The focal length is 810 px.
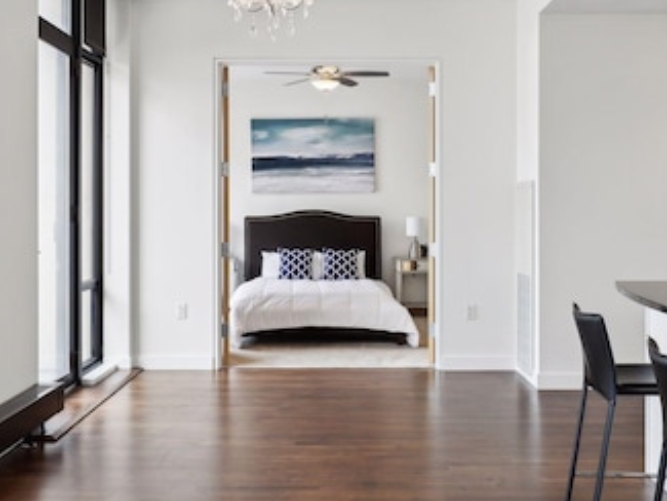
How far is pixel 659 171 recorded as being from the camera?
18.1ft

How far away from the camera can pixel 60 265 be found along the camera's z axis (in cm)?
529

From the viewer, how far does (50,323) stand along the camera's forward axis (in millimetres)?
5129

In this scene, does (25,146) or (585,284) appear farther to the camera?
(585,284)

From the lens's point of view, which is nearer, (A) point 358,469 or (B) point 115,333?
(A) point 358,469

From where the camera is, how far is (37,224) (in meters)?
4.56

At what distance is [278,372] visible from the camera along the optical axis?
609 cm

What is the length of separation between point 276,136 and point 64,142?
4.41 meters

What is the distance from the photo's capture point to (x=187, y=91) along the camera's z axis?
612 centimetres

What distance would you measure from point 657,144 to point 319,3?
2636 mm

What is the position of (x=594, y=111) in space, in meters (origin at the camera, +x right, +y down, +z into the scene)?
(1.79, -0.95, 5.50)

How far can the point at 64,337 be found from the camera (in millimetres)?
5380

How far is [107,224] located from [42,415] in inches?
91.5

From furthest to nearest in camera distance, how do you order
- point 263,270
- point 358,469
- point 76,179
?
1. point 263,270
2. point 76,179
3. point 358,469

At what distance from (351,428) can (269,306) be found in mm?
2864

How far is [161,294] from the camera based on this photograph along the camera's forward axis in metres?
6.21

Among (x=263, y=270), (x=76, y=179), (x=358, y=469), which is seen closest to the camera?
(x=358, y=469)

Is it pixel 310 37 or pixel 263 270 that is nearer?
pixel 310 37

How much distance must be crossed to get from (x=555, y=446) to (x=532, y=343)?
1.57 metres

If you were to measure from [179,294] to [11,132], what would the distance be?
2.35 meters

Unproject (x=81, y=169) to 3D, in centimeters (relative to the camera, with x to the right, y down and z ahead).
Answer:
(-175, -56, 557)

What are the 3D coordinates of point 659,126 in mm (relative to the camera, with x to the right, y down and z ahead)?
(2240, -854, 5491)

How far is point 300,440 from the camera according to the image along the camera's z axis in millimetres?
4307
